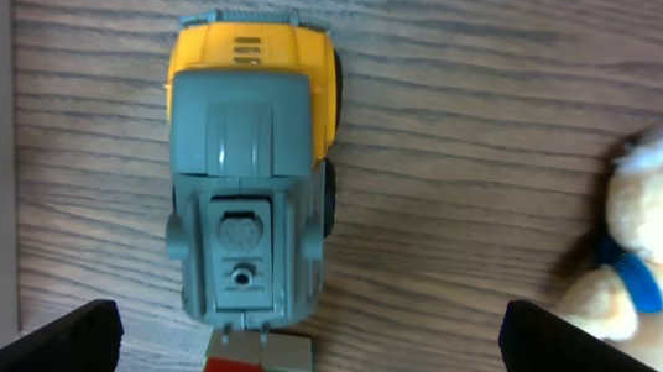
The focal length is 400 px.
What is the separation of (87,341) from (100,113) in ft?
0.388

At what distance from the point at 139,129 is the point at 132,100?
0.49 inches

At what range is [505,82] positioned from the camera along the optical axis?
178 mm

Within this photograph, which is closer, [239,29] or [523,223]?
[239,29]

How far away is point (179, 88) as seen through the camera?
0.105 m

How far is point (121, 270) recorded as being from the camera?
18.8 cm

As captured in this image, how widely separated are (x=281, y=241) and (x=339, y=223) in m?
0.074

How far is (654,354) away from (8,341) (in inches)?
11.31

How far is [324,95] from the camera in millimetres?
130

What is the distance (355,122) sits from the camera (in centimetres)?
17.7

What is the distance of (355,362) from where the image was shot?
0.701ft

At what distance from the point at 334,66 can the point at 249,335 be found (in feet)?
0.450

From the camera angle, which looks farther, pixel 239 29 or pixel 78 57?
pixel 78 57

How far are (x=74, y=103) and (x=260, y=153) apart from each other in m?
0.111

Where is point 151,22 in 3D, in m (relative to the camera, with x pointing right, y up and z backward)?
(-0.074, 0.067, -0.158)

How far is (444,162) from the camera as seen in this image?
0.186 m

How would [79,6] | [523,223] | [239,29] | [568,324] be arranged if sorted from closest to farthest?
[568,324]
[239,29]
[79,6]
[523,223]

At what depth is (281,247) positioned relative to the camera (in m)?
0.119

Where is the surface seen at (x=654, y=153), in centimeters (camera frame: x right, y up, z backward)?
(12.8, 1.3, -16.7)

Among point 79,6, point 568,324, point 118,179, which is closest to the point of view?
point 568,324

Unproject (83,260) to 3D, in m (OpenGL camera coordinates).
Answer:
(-0.119, -0.036, -0.185)

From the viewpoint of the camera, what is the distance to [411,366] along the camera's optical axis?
21.7 cm
